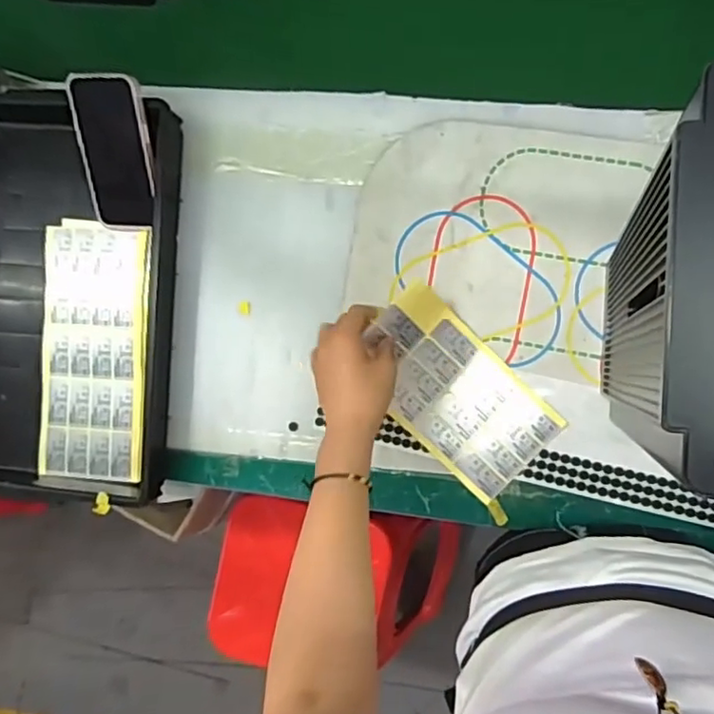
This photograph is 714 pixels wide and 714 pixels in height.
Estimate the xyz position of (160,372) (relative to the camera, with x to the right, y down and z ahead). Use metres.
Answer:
(-0.210, 0.020, 0.732)

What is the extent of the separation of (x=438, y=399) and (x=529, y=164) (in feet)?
0.833

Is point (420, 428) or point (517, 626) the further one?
point (420, 428)

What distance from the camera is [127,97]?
68.3cm

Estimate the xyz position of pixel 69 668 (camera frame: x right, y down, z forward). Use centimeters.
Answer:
(-70.3, 79.1, 164.4)

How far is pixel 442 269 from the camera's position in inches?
25.17

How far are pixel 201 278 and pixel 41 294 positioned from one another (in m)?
0.196

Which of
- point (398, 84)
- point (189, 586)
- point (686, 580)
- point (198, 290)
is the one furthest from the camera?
point (189, 586)

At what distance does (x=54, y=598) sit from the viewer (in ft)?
5.297

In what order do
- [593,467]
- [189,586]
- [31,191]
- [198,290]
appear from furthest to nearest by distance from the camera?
[189,586], [31,191], [198,290], [593,467]

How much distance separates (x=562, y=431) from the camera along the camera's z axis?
0.595m

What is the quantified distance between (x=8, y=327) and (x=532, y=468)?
0.631 metres

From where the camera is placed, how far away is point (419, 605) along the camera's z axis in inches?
46.59

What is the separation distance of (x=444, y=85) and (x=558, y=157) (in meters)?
0.438

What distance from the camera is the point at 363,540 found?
18.88 inches

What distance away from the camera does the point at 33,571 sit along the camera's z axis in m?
1.591

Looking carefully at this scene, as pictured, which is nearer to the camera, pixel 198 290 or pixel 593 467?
pixel 593 467

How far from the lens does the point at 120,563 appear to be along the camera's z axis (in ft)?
5.246

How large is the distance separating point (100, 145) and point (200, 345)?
0.224 metres

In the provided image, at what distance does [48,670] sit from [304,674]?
1.570m

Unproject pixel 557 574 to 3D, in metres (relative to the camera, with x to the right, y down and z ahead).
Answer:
(0.155, 0.168, 0.445)

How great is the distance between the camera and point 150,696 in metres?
1.598

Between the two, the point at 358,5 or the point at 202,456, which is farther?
the point at 358,5
